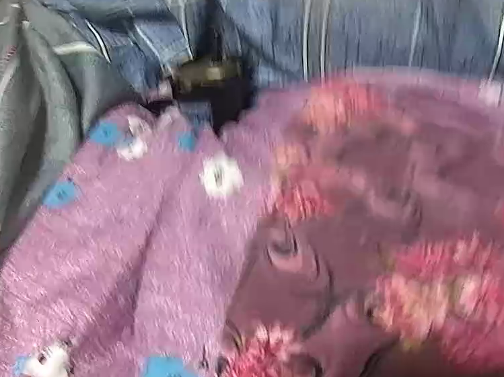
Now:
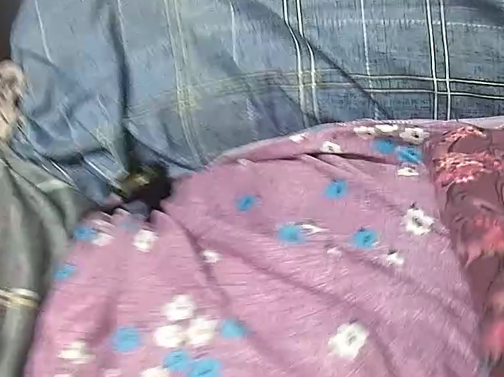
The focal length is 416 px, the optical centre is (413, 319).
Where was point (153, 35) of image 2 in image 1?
out of view
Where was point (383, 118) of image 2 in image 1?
out of view
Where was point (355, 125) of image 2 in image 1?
out of view
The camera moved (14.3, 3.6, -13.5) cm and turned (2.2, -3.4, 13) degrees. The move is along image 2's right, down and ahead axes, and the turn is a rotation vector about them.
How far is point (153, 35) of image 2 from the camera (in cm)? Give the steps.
Same point in image 1: out of view, so can't triangulate
Depth ≈ 30.5 cm
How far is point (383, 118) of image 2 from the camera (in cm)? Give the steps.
Same point in image 1: out of view, so can't triangulate
Depth ≈ 38.6 cm
